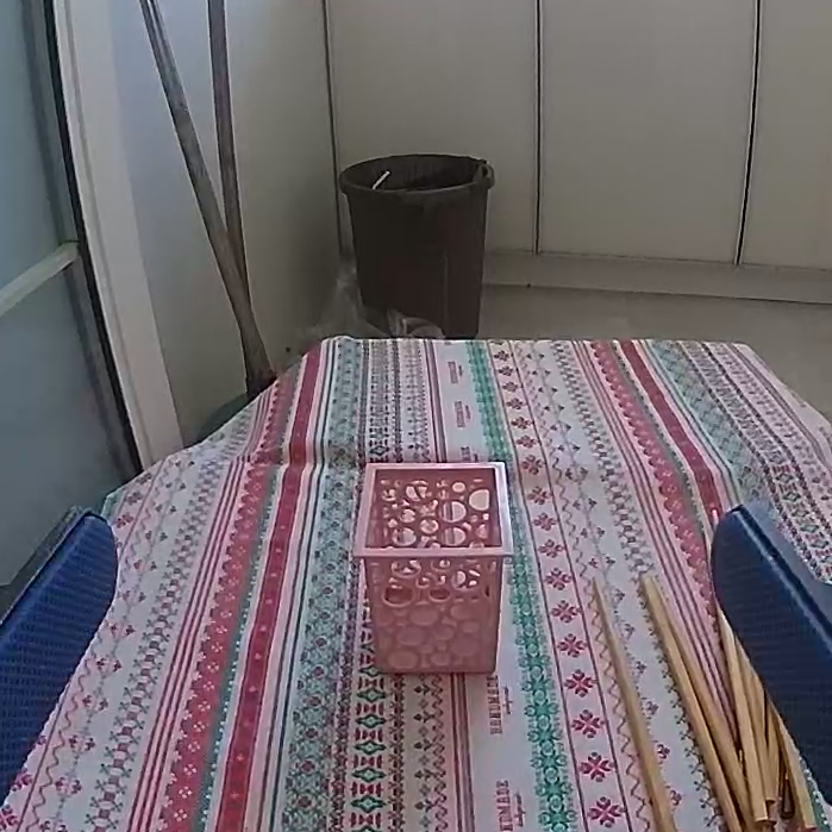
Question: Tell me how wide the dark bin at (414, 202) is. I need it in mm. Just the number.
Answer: 216

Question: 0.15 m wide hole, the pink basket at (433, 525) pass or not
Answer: Yes.

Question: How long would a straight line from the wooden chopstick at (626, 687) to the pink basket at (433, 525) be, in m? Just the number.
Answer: 0.147

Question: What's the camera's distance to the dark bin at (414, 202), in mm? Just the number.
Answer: 1118

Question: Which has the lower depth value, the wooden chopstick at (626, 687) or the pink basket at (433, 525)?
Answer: wooden chopstick

